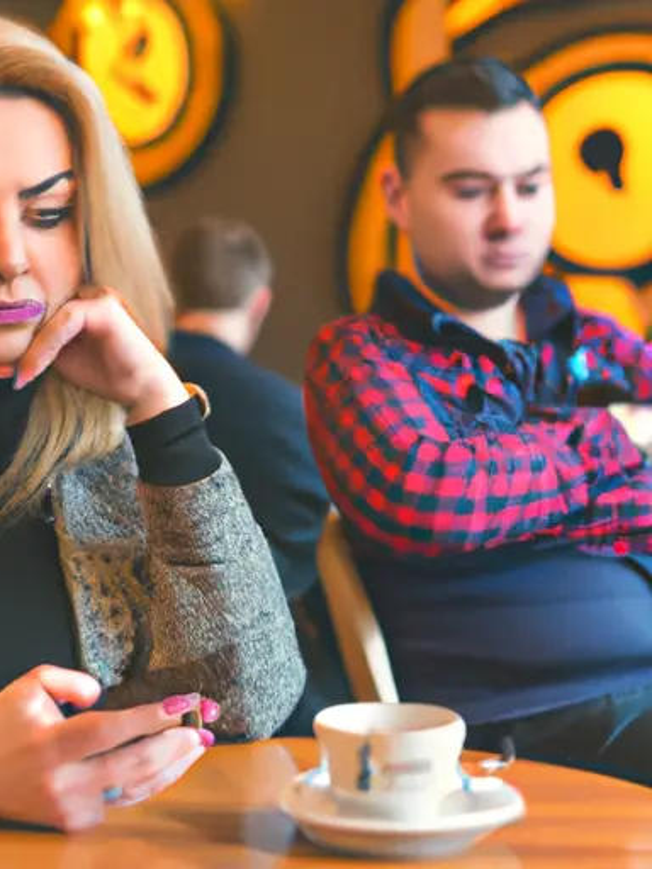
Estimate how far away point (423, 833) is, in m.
0.705
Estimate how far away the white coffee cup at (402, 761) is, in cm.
70.1
